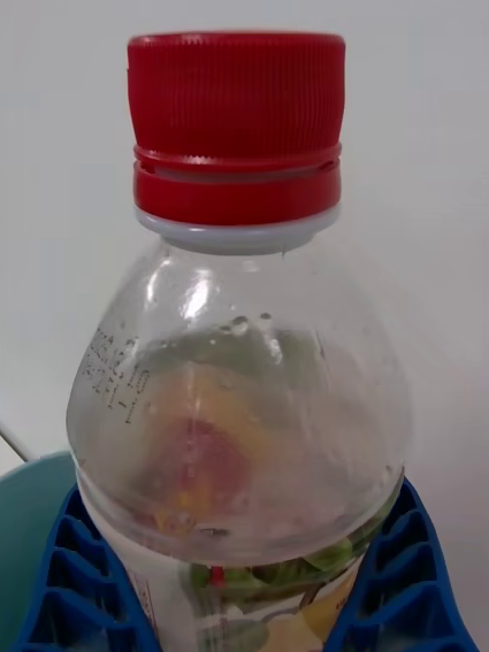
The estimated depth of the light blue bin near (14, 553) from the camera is 0.359 m.
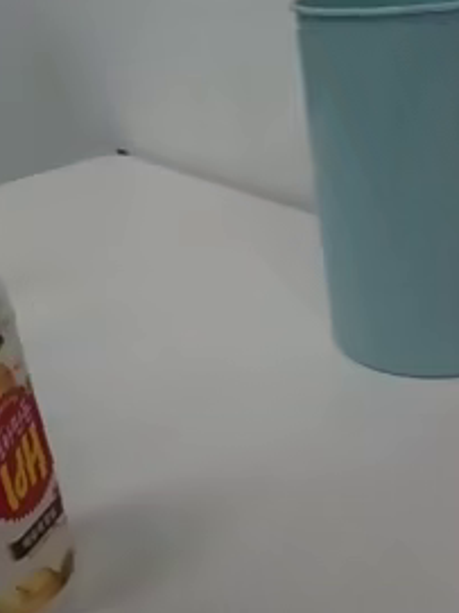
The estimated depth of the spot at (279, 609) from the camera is 0.385 m.
